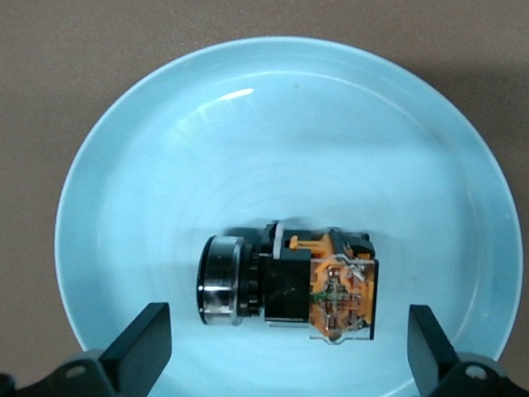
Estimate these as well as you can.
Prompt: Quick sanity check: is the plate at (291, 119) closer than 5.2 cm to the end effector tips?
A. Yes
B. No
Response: B

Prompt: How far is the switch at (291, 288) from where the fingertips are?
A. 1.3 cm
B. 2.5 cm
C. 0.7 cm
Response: B

